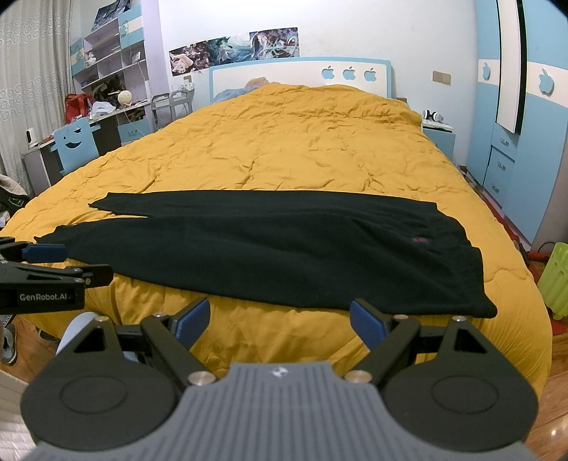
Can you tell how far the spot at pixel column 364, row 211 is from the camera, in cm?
About 52.0 cm from the camera.
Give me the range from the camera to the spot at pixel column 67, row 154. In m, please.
I'd estimate 1.733 m.
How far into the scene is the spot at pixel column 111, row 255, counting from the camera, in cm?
About 43.6 cm.
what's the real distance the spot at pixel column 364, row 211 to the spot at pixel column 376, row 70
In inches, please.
It's about 80.8 in.
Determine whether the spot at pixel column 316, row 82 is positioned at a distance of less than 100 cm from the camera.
No
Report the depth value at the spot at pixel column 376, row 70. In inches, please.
The spot at pixel column 376, row 70 sits about 73.3 in away.
